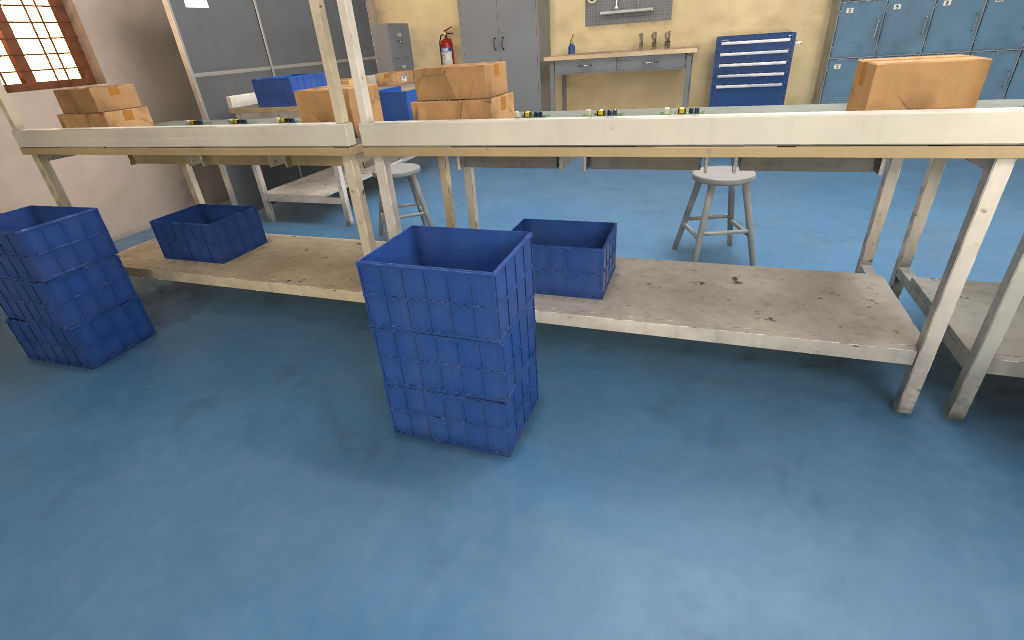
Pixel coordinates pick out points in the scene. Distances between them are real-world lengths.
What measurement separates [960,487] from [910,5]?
481.6 centimetres

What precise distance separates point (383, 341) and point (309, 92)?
1.055 metres

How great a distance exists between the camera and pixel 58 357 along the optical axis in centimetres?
212.9

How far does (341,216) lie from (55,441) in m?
2.429

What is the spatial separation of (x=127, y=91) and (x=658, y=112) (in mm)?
2385

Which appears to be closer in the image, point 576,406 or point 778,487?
point 778,487

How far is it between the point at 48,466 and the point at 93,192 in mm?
2721

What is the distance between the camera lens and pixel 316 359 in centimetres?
204.5

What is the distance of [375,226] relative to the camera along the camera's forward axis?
352.9 cm

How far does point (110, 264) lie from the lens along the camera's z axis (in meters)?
2.106

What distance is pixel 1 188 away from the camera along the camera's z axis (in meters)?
3.013

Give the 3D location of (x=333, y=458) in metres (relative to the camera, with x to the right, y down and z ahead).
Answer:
(-0.548, 0.425, 1.540)

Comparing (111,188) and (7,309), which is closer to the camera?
(7,309)

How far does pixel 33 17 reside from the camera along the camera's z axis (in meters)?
3.186

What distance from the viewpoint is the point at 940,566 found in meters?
1.117

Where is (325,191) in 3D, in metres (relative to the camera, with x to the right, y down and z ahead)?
(-1.339, -0.923, 3.602)

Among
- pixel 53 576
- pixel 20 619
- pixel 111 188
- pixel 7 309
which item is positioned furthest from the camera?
pixel 111 188

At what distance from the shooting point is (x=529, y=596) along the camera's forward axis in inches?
44.06

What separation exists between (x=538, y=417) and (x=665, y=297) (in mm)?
657

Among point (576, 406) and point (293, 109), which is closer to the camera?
point (576, 406)

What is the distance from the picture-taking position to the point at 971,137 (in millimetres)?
1161

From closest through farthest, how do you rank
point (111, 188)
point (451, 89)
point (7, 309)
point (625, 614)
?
point (625, 614) → point (451, 89) → point (7, 309) → point (111, 188)

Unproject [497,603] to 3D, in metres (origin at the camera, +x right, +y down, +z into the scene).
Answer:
(-0.032, 0.627, 1.110)
